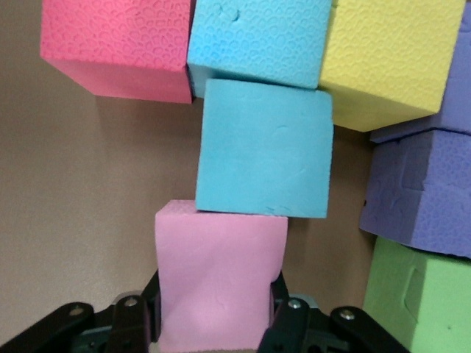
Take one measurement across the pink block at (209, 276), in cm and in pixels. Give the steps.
Physical size ~ 5.3 cm
Edges: (160, 276), (277, 276)
Size in pixels = 277 - 160 = 117 px
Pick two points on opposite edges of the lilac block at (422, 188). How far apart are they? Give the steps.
Physical size ~ 5.7 cm
Edges: (414, 247), (431, 131)
Size in pixels = sqrt((431 - 414)**2 + (247 - 131)**2) = 117 px
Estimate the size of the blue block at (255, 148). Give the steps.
Physical size ~ 5.8 cm
Edges: (201, 144), (330, 154)
Size in pixels = sqrt((330 - 201)**2 + (154 - 144)**2) = 129 px
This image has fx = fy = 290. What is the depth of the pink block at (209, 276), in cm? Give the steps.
Distance = focal length * physical size / size in pixels = 290 * 5.3 / 117 = 13.1 cm
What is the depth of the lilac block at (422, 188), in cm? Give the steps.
Distance = focal length * physical size / size in pixels = 290 * 5.7 / 117 = 14.1 cm
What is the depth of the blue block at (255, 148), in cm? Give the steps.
Distance = focal length * physical size / size in pixels = 290 * 5.8 / 129 = 13.0 cm
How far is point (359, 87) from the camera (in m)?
0.125
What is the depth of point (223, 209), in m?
0.126
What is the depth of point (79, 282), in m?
0.178
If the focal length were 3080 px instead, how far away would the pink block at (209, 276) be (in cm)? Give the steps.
Distance = focal length * physical size / size in pixels = 3080 * 5.3 / 117 = 139.5 cm
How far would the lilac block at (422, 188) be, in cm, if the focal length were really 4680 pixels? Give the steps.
Distance = focal length * physical size / size in pixels = 4680 * 5.7 / 117 = 228.0 cm
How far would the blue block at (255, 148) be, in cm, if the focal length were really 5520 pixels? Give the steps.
Distance = focal length * physical size / size in pixels = 5520 * 5.8 / 129 = 248.2 cm
